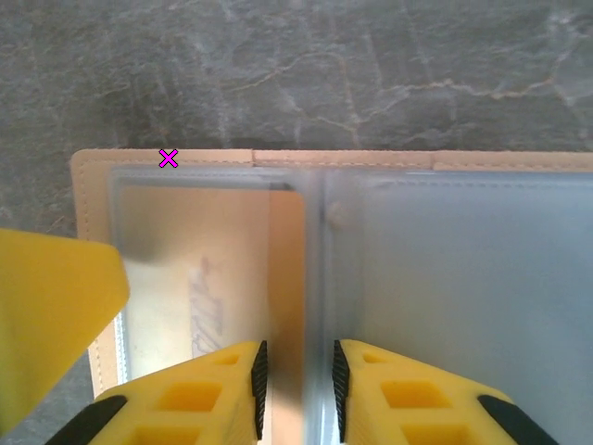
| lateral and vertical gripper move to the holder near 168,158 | 1 in left and 2 in up |
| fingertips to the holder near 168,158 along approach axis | 1 in |
